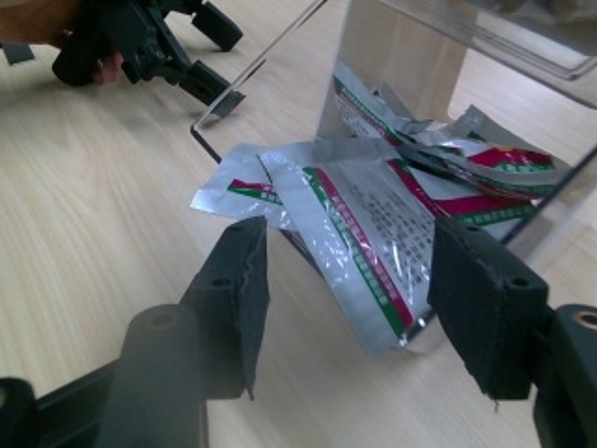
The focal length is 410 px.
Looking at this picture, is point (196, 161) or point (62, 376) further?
point (196, 161)

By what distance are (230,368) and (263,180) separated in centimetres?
9.2

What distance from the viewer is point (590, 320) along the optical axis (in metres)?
0.066

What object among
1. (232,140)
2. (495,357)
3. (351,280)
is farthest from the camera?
(232,140)

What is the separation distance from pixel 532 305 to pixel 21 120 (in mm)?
365

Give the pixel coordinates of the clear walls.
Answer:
(405, 56)

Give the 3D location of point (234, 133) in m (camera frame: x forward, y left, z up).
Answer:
(0.302, 0.047, 0.067)

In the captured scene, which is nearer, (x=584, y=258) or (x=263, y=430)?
(x=263, y=430)

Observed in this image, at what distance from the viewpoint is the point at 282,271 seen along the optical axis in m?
0.225

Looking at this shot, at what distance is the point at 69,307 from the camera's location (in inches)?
8.40

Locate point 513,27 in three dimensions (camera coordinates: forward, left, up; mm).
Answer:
(118, -65, 59)

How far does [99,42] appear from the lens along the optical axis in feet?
1.053

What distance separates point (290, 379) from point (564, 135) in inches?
10.92

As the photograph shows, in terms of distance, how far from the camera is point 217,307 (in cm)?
7.5

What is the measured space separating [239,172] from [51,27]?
0.268 m

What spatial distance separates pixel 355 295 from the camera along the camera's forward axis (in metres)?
0.121

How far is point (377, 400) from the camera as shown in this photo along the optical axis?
18.1 centimetres

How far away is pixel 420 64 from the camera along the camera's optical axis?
0.822 ft
